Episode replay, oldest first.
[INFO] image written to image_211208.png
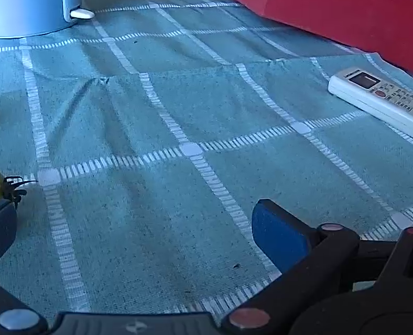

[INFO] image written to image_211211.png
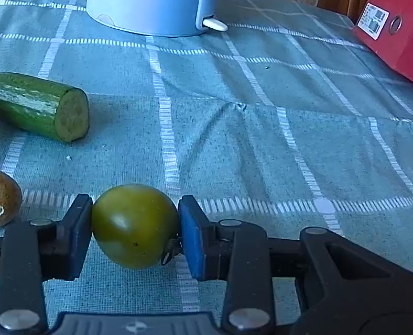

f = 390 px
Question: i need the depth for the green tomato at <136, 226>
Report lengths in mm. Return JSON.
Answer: {"answer_mm": 123}

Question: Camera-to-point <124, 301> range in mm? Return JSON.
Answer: {"answer_mm": 153}

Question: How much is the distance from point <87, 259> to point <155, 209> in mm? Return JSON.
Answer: {"answer_mm": 57}

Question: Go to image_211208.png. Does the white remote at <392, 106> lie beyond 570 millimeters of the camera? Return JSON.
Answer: {"answer": false}

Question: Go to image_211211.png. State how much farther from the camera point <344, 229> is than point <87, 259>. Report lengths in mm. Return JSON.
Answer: {"answer_mm": 52}

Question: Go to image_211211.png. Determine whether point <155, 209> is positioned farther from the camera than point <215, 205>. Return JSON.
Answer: {"answer": false}

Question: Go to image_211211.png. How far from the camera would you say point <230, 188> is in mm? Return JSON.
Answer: {"answer_mm": 219}

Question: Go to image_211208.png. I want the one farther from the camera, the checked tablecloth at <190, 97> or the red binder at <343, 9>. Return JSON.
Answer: {"answer": "red binder"}

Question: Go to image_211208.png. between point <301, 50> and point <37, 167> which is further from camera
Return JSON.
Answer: {"answer": "point <301, 50>"}

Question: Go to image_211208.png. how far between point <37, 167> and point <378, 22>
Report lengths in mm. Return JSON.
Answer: {"answer_mm": 431}

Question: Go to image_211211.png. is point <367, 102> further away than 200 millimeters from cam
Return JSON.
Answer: {"answer": true}

